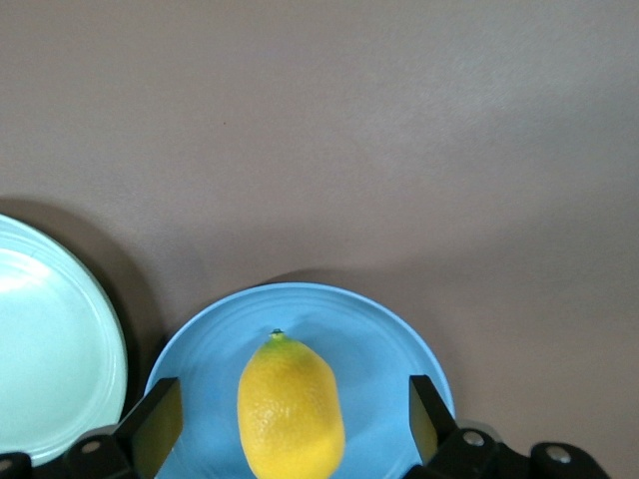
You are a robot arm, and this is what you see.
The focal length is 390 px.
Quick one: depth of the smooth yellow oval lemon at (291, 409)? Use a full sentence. The camera sees the smooth yellow oval lemon at (291, 409) at a depth of 0.195 m.
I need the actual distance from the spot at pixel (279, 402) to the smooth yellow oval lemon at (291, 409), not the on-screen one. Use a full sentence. The vector from the spot at pixel (279, 402) to the smooth yellow oval lemon at (291, 409) has a length of 0.007 m.
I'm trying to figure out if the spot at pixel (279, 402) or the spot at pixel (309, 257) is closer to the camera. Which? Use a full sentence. Looking at the spot at pixel (279, 402) and the spot at pixel (309, 257), the camera sits closer to the spot at pixel (279, 402).
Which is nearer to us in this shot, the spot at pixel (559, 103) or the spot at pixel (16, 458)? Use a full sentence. The spot at pixel (559, 103) and the spot at pixel (16, 458) differ in depth, and the closer of them is the spot at pixel (16, 458).
